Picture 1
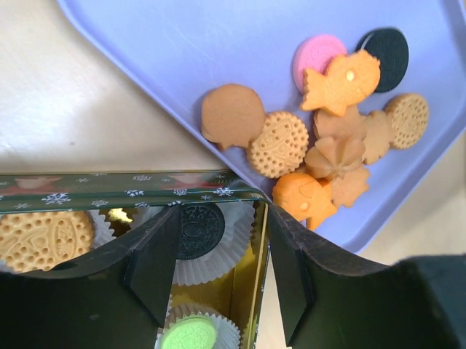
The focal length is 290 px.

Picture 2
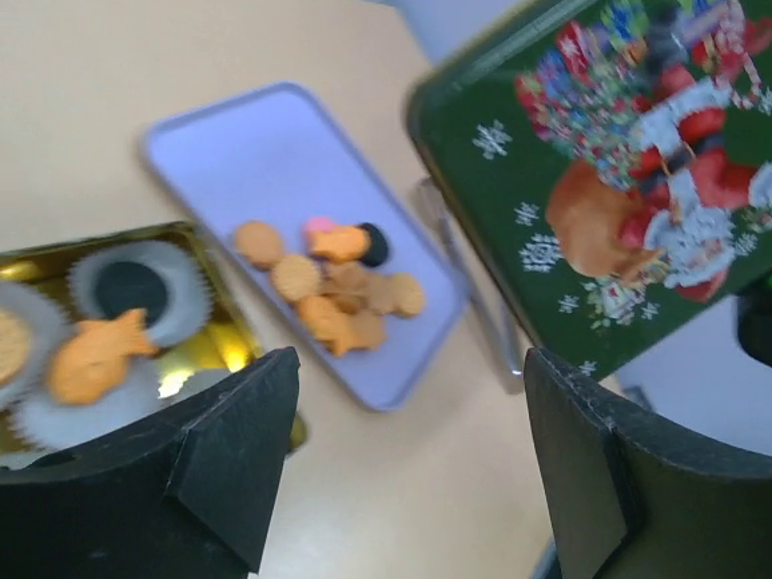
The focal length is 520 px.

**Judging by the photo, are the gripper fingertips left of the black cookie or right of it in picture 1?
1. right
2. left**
2

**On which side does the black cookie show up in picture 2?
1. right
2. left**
2

